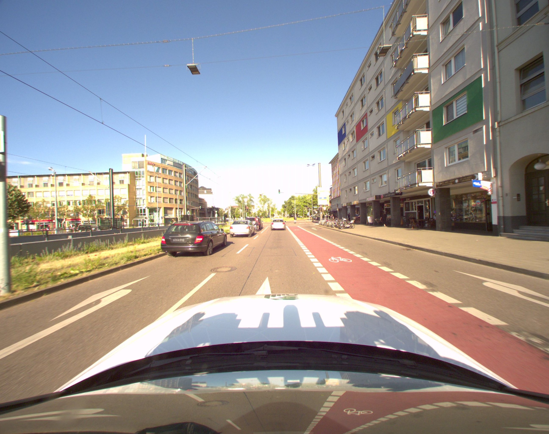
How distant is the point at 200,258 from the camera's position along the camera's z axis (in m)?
8.06

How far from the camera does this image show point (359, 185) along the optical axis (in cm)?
2972

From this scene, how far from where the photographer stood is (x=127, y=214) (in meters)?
72.2

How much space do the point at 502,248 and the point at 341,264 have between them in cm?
651

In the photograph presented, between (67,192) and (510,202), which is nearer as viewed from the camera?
(510,202)

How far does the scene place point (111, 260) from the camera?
7050 mm

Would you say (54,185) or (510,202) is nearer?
(510,202)

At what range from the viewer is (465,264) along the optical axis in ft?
20.7

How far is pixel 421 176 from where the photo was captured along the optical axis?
49.9 feet

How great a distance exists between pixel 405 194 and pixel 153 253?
2052cm

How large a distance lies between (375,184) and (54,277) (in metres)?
26.6

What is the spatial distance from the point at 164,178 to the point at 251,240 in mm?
74147

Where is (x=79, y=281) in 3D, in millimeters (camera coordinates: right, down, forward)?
(-4804, 1573, 4969)

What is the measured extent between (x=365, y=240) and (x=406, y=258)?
5.72 m

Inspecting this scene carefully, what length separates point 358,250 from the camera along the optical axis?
9281 millimetres

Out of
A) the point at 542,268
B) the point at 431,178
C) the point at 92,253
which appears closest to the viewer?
the point at 542,268

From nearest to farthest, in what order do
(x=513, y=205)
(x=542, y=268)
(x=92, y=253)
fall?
(x=542, y=268) → (x=92, y=253) → (x=513, y=205)

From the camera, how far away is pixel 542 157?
10096mm

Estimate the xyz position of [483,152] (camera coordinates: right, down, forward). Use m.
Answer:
(11.34, -3.43, 11.35)

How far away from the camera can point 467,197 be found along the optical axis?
50.5 ft

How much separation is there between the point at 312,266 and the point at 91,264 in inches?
270

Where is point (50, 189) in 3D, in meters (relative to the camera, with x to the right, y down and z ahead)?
(-80.65, -9.01, 72.82)

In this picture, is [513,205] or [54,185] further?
[54,185]
